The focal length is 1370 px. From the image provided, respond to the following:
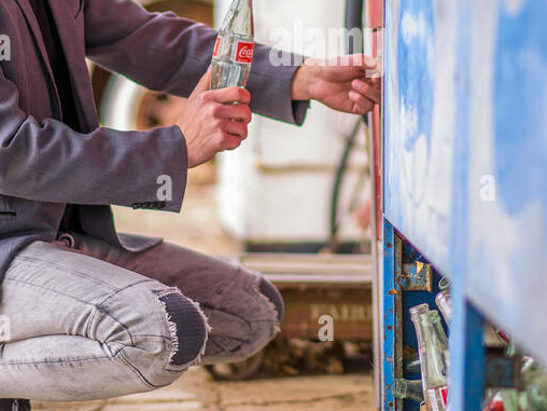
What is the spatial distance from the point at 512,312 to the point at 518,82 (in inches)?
13.8

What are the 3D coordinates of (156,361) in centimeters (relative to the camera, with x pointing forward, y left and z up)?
(307, 26, -34)

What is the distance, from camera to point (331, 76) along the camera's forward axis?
11.3 feet

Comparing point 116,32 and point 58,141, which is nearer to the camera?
point 58,141

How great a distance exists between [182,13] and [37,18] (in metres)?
4.57

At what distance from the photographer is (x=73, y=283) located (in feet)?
10.1

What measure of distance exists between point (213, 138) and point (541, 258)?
1.22 meters

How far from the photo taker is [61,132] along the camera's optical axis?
9.96 feet

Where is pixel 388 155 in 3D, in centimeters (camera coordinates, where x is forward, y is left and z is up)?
(328, -27, 12)

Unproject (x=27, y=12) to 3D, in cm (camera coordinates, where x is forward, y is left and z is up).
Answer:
(328, 59, 46)

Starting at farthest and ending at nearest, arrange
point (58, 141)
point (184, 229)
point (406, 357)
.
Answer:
point (184, 229) → point (406, 357) → point (58, 141)

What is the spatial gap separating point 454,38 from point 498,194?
408 millimetres

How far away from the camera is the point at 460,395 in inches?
96.0

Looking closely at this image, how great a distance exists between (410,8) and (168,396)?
1.90 metres

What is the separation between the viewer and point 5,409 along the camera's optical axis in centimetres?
366

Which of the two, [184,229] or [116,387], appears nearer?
[116,387]

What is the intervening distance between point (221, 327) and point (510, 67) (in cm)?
161

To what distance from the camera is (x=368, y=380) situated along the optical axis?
15.2ft

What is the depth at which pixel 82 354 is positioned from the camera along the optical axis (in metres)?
3.06

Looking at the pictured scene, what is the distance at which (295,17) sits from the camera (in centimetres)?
604

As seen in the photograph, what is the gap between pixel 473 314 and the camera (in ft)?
7.98

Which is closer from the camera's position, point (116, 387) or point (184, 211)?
point (116, 387)

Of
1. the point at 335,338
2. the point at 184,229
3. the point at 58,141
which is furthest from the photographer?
the point at 184,229
